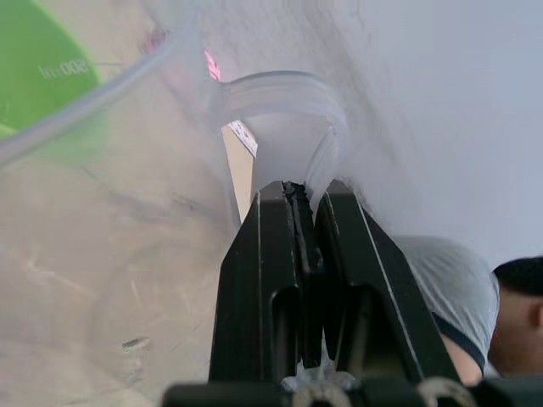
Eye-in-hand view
Range to the surface at (390,261), in millimeters? Return JSON. -> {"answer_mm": 61}
Range to the surface at (281,226), in millimeters? Return JSON. -> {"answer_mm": 65}
Range to the surface at (310,212), in millimeters? Return JSON. -> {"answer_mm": 72}
